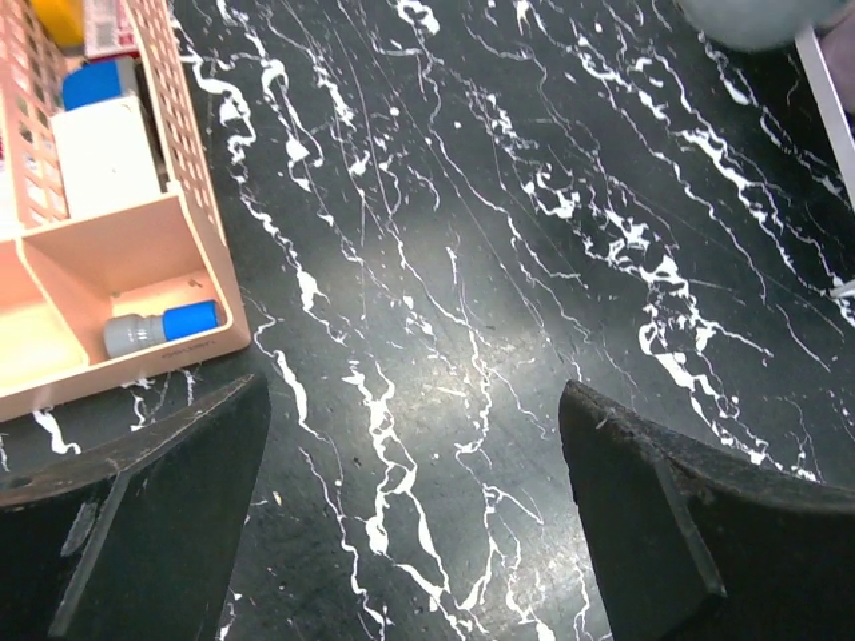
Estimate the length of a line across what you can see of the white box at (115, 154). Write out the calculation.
True size ≈ 5.6 cm
Opposite edges: (61, 167), (150, 146)
Size in the image = sqrt((150 - 61)^2 + (167 - 146)^2) = 91 px
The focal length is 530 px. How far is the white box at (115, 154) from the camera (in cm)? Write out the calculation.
Distance from the camera = focal length * true size / size in the image = 530 * 5.6 / 91 = 32.6 cm
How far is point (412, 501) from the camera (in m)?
0.314
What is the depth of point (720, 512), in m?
0.069
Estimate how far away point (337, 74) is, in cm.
40.5
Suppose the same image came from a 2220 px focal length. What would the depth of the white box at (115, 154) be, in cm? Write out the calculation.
Distance from the camera = focal length * true size / size in the image = 2220 * 5.6 / 91 = 136.6 cm
